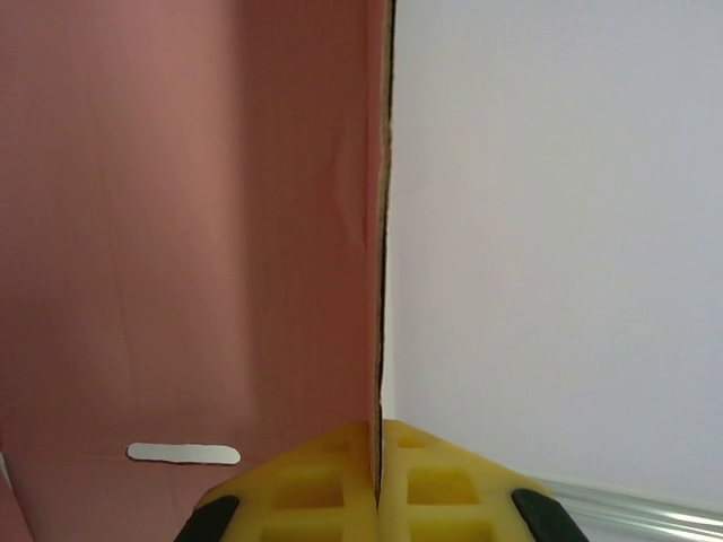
From where the picture was taken, the spot at [442, 26] is about four hundred twenty-nine millimetres away.
The distance between the lens and the spot at [531, 439] is five hundred seventy-eight millimetres.
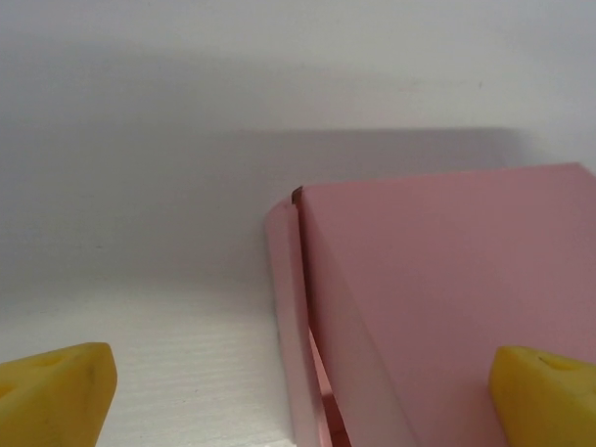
From where the picture was taken, the spot at [112, 31] is about one hundred fifty-five millimetres away.
The distance between the lens and the spot at [208, 111] is one hundred sixty-five millimetres.
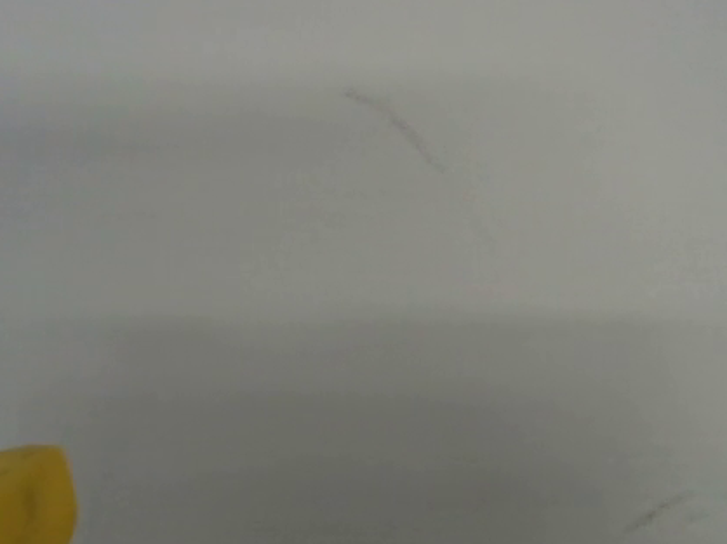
From where the picture was taken, the spot at [23, 193] is about one hundred ninety-seven millimetres away.
The distance between the lens and the spot at [475, 218] is one hundred eighty-eight millimetres.
